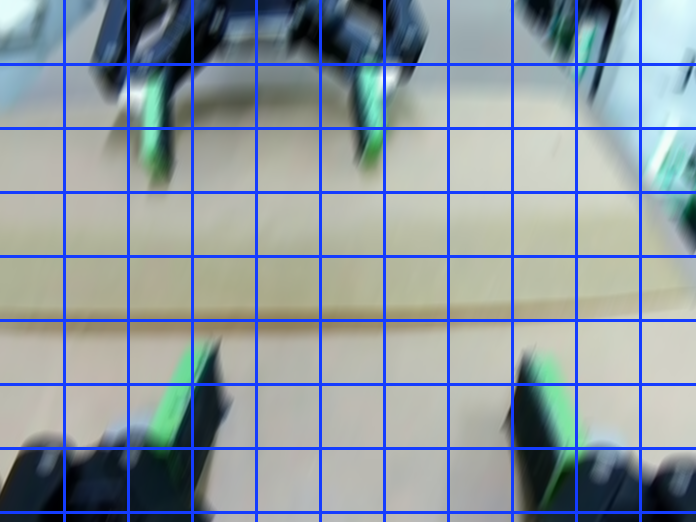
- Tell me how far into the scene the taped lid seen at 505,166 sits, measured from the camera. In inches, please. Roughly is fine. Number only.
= 9
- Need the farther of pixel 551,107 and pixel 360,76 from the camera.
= pixel 551,107
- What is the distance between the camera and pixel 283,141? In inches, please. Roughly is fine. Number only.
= 10
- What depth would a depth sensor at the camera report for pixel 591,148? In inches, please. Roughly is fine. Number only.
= 10
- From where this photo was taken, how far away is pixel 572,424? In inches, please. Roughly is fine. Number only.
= 4
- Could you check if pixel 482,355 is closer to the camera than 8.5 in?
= yes
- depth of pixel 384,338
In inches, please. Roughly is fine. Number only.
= 7
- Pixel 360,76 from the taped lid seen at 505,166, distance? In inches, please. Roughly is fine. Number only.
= 3
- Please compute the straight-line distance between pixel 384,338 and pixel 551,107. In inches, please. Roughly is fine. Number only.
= 7
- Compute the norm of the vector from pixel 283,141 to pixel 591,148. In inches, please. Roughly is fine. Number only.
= 6
